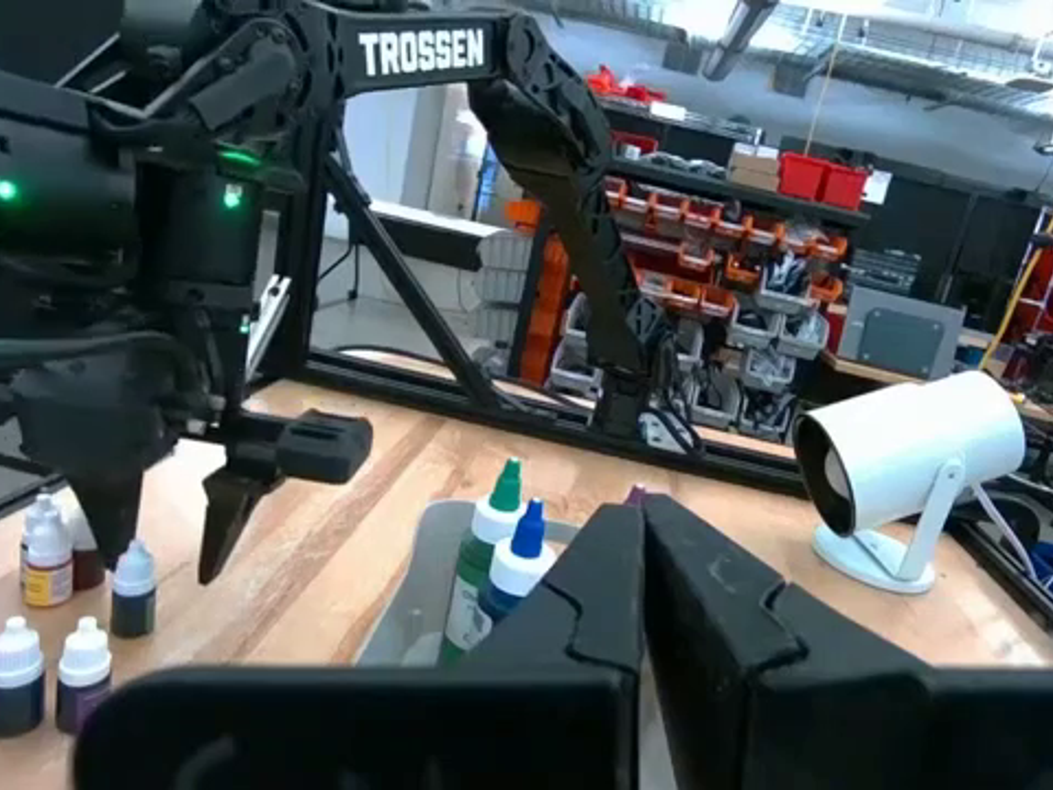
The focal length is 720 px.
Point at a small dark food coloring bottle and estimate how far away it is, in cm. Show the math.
Pixel: (18, 657)
Opposite edges: (16, 617), (16, 734)
Apparent span = 734 - 617 = 117 px
Actual span ≈ 4.8 cm
Depth = focal length × actual span / apparent span = 720 × 4.8 / 117 = 29.5 cm
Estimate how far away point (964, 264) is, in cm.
384.3
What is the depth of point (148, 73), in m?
0.287
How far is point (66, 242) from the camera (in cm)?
26.3
